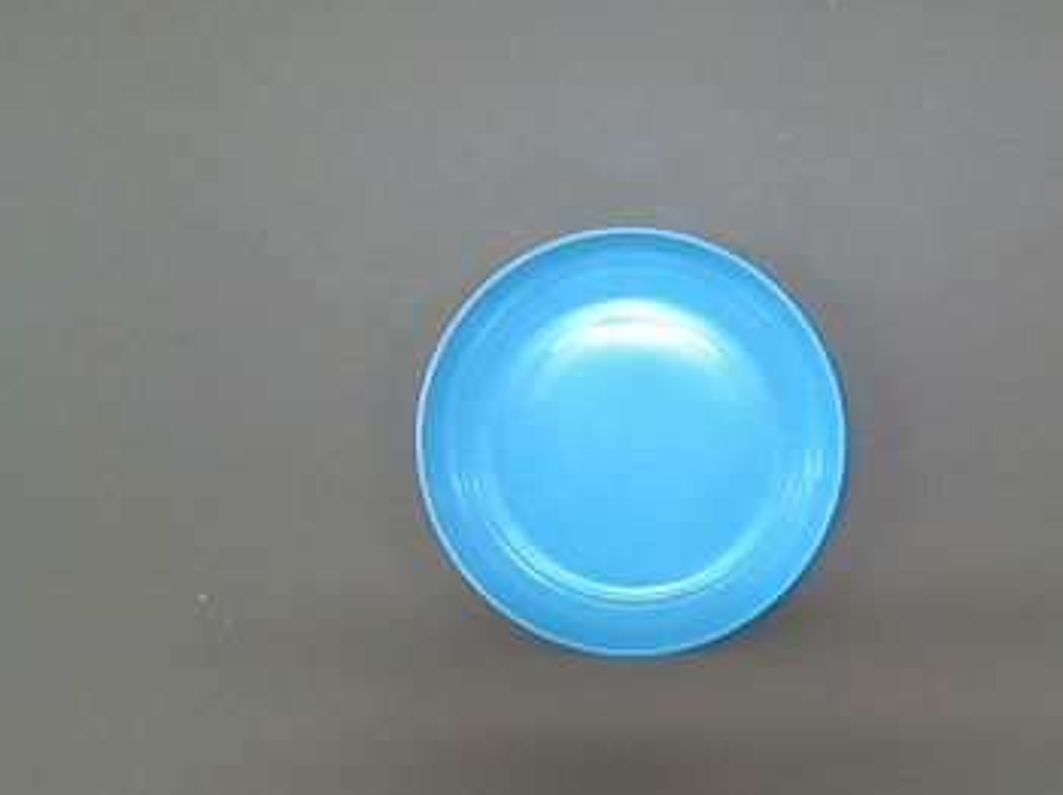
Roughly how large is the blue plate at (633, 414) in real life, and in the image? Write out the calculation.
Real size ~ 19.6 cm
Opposite edges: (417, 441), (842, 441)
Apparent size = 842 - 417 = 425 px
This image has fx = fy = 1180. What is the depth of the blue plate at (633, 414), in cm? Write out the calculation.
Distance = focal length * real size / apparent size = 1180 * 19.6 / 425 = 54.4 cm
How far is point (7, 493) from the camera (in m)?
0.574
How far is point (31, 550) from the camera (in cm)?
57.7
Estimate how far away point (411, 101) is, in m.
0.549
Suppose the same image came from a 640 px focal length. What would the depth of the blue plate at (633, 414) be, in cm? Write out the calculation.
Distance = focal length * real size / apparent size = 640 * 19.6 / 425 = 29.5 cm
